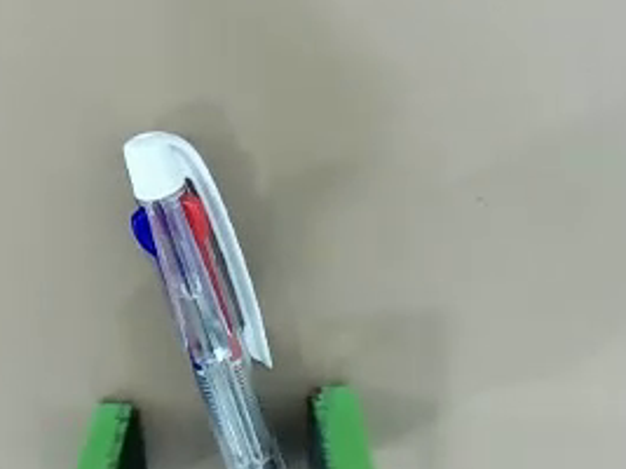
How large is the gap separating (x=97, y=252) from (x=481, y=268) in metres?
0.067

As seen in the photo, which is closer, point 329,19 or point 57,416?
point 329,19

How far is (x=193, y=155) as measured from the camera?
12.4cm

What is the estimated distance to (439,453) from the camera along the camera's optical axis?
0.171m

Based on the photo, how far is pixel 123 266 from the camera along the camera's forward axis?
0.138m

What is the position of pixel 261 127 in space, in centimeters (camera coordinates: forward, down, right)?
(13.1, -1.7, -0.8)

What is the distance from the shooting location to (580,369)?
167 mm

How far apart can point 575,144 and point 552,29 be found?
0.84 inches

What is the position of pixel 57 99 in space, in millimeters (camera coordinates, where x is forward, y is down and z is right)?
(123, -20, -38)

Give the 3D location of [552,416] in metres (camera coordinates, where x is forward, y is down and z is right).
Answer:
(0.172, 0.038, 0.051)

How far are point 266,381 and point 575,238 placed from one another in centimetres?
6.2

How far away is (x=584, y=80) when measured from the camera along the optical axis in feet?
0.450

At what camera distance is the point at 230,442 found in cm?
14.8

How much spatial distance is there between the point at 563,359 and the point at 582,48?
63 millimetres

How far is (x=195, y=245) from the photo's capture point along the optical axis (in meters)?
0.129

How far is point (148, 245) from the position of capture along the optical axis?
5.14 inches

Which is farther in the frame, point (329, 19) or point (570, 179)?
point (570, 179)

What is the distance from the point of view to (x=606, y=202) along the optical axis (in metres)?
0.149

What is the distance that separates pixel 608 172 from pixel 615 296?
2.8cm

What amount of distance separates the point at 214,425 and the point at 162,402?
1.2cm
